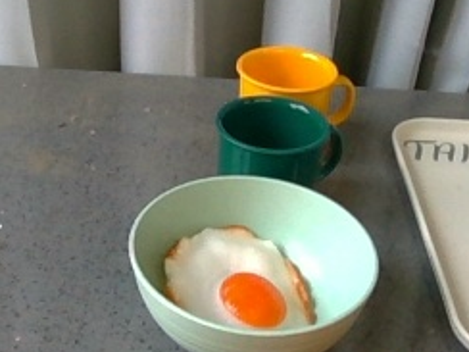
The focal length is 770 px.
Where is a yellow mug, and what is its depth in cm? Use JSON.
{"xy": [289, 72], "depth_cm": 61.3}
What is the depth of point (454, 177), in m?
0.57
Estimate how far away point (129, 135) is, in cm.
61.6
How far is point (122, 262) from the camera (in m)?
0.48
